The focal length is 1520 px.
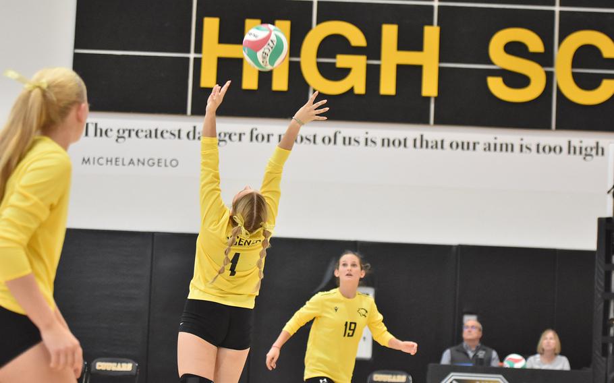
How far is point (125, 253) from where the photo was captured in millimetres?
18078

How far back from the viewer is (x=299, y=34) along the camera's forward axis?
18719mm

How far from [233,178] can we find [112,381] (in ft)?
10.5

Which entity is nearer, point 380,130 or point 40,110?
point 40,110

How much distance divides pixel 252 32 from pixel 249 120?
518cm

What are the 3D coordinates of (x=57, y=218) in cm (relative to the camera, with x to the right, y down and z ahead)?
(-72, 8, 441)

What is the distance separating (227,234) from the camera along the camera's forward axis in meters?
8.76

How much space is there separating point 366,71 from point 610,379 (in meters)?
7.71

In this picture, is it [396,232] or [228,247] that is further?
[396,232]

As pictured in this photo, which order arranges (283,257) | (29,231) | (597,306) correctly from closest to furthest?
(29,231), (597,306), (283,257)

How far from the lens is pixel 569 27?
61.7 ft

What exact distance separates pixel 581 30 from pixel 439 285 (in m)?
3.66

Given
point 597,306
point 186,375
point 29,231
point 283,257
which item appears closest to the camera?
point 29,231

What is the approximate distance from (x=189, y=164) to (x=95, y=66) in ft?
5.54

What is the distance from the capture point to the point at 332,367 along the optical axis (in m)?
11.5

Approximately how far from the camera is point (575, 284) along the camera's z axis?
18.2m

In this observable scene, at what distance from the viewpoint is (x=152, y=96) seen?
18.7 m

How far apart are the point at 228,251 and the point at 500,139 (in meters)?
10.4

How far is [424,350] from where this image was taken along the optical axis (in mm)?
17969

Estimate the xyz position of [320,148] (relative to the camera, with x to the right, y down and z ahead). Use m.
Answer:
(0.16, -0.52, 18.64)

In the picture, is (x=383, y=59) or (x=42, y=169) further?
(x=383, y=59)

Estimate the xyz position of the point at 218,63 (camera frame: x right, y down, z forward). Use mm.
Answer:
(-1081, -1578, 18672)

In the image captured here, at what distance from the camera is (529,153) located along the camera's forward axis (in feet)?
61.1
